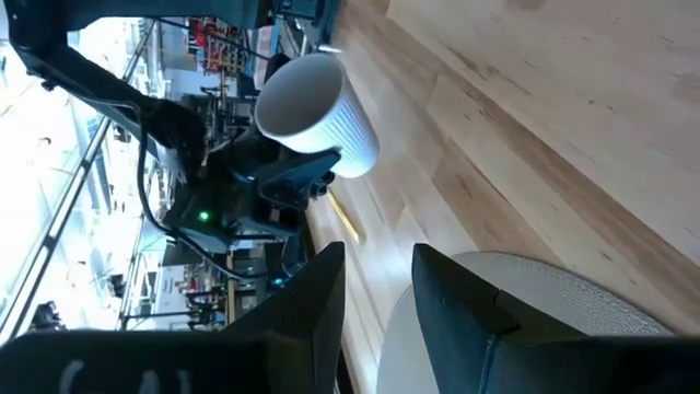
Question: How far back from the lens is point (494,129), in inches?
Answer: 9.9 in.

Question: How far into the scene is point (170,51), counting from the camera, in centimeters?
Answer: 404.1 cm.

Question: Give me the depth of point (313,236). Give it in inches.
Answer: 27.0 in.

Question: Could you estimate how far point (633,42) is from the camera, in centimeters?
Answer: 16.9 cm.

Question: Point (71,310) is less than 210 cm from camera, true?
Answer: No.

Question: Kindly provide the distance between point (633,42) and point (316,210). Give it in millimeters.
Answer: 552 mm.

